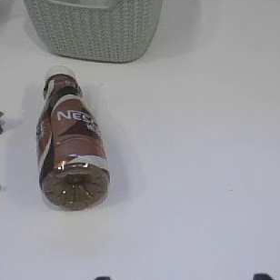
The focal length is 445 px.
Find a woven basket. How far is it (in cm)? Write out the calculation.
Pixel: (93, 35)
Edges: (35, 28), (156, 28)
Span in pixels = 156 - 35 = 121 px
True span ≈ 13.9 cm
Depth = focal length * true span / span in pixels = 445 * 13.9 / 121 = 51.1 cm
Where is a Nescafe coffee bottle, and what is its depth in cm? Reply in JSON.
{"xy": [73, 144], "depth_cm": 36.9}
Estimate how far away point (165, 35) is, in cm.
58.2
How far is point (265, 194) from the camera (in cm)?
42.6
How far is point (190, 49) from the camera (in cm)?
56.7
